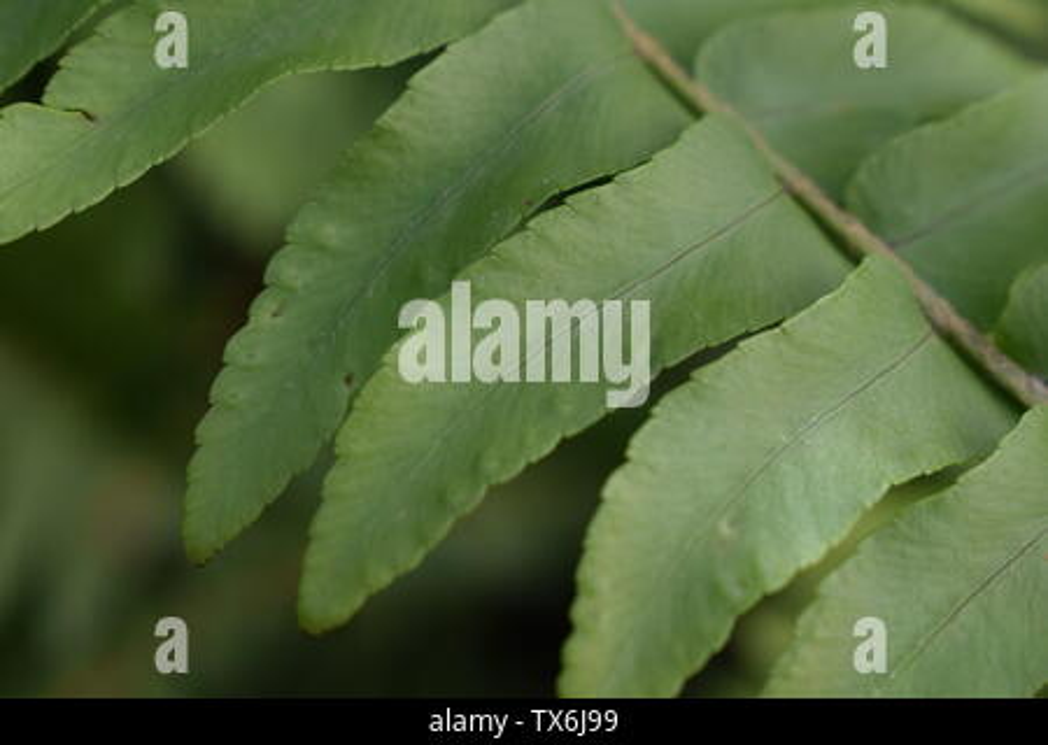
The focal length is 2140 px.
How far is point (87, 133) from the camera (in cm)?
20.7
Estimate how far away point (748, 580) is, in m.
0.194
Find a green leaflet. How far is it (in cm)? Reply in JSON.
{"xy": [567, 254], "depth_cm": 20.6}
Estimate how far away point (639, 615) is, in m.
0.191
